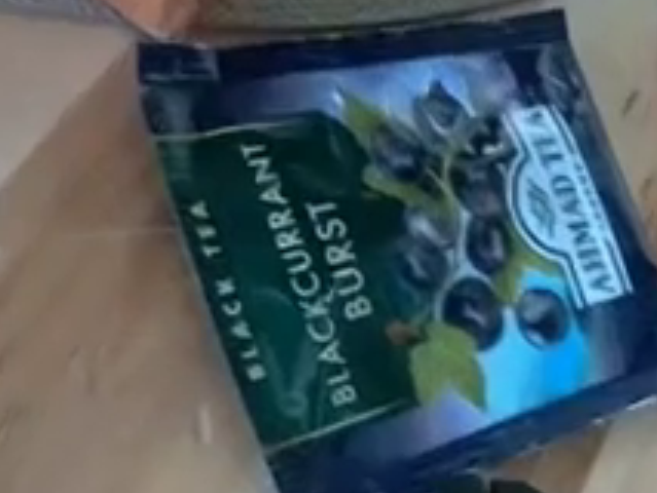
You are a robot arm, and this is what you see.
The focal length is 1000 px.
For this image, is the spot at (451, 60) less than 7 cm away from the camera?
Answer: No
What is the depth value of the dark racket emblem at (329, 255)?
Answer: This photo doesn't show any dark racket emblem.
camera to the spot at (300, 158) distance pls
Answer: 14.0 cm
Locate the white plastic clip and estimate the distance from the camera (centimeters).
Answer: I don't see any white plastic clip in this image.
